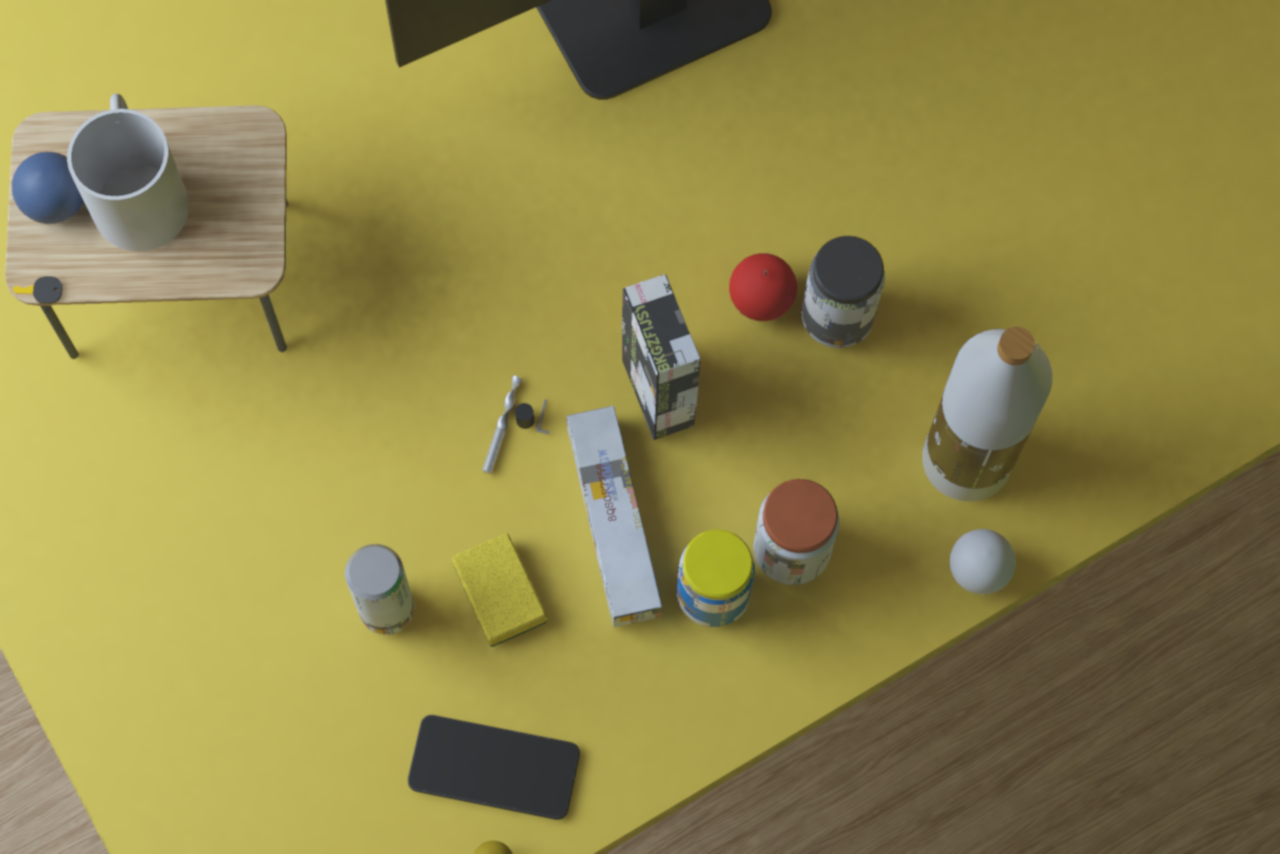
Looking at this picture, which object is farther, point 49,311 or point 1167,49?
point 1167,49

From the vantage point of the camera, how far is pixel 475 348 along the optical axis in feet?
7.88

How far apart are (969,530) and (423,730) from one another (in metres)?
0.56

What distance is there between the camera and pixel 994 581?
227.7 cm

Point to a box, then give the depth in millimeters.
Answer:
[614, 516], 2305 millimeters

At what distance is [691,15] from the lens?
2517mm

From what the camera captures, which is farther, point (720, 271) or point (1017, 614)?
point (1017, 614)

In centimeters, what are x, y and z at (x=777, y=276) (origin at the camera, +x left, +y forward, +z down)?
(-13.4, 236.5, -14.7)

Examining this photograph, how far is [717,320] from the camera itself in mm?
2414

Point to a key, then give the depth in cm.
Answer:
(43, 290), 221.8 cm

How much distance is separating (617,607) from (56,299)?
59.1cm

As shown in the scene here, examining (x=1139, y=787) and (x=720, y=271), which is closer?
(x=720, y=271)

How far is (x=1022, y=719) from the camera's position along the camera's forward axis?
123.85 inches

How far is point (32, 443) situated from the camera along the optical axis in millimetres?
2364

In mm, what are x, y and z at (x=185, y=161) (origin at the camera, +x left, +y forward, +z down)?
(426, 2266, -249)

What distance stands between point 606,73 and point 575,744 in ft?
2.30

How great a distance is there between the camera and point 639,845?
308.6cm

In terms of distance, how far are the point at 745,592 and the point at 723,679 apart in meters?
0.11

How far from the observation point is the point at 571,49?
2502 mm
